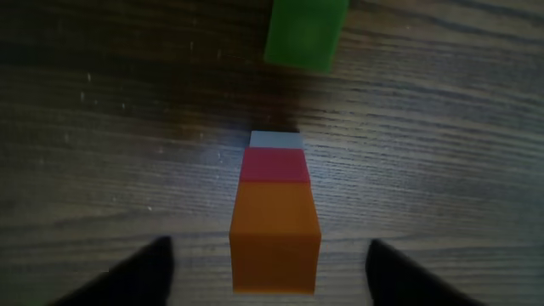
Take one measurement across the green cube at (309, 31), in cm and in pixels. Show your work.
True size ≈ 2.5 cm
Edge pixels: (270, 24), (338, 37)
Size in pixels = √((338 − 270)² + (37 − 24)²) = 69 px
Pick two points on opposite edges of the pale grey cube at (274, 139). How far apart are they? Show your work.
True size ≈ 2.6 cm
Edge pixels: (250, 138), (302, 141)
Size in pixels = √((302 − 250)² + (141 − 138)²) = 52 px
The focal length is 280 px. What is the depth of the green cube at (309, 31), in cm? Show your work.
Depth = focal length × true size / size in pixels = 280 × 2.5 / 69 = 10.1 cm
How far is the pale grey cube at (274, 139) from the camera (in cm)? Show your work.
Depth = focal length × true size / size in pixels = 280 × 2.6 / 52 = 14.0 cm
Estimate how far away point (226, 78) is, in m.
0.13
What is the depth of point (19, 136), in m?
0.15
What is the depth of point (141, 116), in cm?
14.2
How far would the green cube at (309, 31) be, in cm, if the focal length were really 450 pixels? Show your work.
Depth = focal length × true size / size in pixels = 450 × 2.5 / 69 = 16.3 cm
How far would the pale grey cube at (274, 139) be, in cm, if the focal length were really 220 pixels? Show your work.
Depth = focal length × true size / size in pixels = 220 × 2.6 / 52 = 11.0 cm
